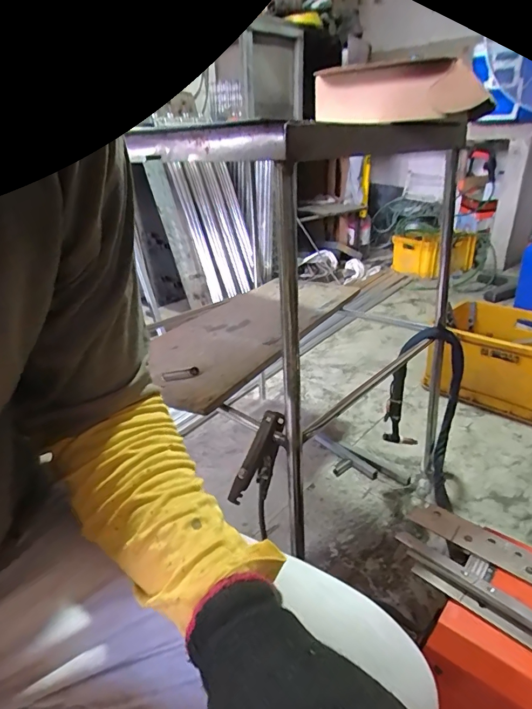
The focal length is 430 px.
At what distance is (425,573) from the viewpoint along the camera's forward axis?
20.26 inches

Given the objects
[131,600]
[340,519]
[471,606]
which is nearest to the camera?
[131,600]

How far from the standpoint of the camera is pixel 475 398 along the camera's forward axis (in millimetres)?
1546

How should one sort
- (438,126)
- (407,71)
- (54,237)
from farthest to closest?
(438,126), (407,71), (54,237)

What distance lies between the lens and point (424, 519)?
1.952ft

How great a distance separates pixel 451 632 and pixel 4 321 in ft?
1.700

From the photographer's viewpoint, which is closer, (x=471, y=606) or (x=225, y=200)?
(x=471, y=606)

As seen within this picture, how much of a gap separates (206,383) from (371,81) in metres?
0.557

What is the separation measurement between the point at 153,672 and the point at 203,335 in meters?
0.789

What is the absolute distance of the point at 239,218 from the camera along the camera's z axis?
107.26 inches

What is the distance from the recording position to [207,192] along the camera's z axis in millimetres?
2622

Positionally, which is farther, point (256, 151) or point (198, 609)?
point (256, 151)

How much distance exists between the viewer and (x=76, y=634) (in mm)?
290

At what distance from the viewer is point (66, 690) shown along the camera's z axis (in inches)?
11.00

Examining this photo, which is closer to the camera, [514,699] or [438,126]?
[514,699]

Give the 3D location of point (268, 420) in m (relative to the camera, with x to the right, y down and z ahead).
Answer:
(0.005, 0.106, 0.692)

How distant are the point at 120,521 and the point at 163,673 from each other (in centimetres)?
9.8

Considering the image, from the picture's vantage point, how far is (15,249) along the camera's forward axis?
0.220 metres

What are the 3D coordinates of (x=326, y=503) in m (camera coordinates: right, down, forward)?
(0.160, 0.396, 1.141)

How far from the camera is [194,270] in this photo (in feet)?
8.649

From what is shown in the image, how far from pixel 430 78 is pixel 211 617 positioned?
68.9cm

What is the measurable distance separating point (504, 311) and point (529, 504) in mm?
882

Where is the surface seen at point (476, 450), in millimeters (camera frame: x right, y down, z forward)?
(675, 308, 1382)
